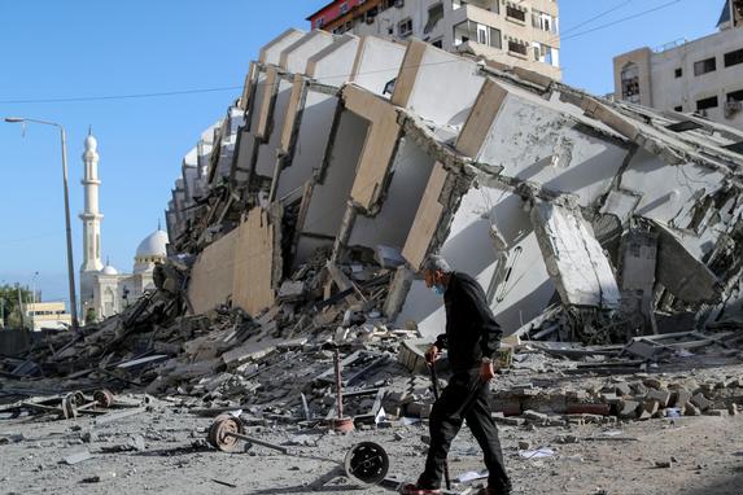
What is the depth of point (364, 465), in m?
5.176
